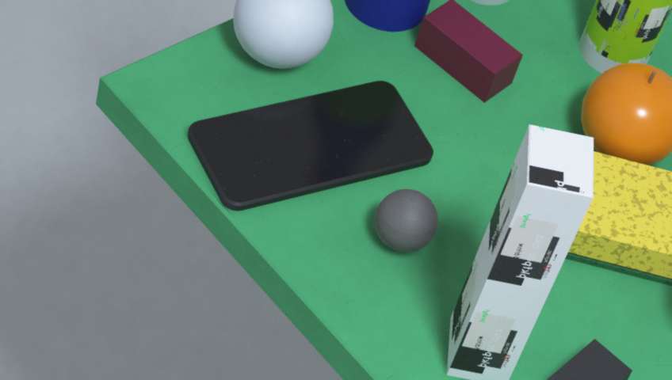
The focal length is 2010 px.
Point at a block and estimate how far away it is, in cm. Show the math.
Pixel: (467, 50)
Opposite edges: (425, 15), (509, 83)
Size in pixels = √((509 - 425)² + (83 - 15)²) = 108 px
True size ≈ 7.4 cm
Depth = focal length · true size / size in pixels = 2010 · 7.4 / 108 = 137.7 cm
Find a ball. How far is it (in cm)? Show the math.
Pixel: (406, 220)
Opposite edges: (406, 189), (406, 252)
Size in pixels = 252 - 189 = 63 px
True size ≈ 3.9 cm
Depth = focal length · true size / size in pixels = 2010 · 3.9 / 63 = 124.4 cm
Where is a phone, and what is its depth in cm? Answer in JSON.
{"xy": [308, 145], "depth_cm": 130.1}
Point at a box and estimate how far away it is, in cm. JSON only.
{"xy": [521, 252], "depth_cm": 112.1}
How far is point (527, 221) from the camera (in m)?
1.101
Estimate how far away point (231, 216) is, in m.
1.261
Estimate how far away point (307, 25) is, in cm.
130.7
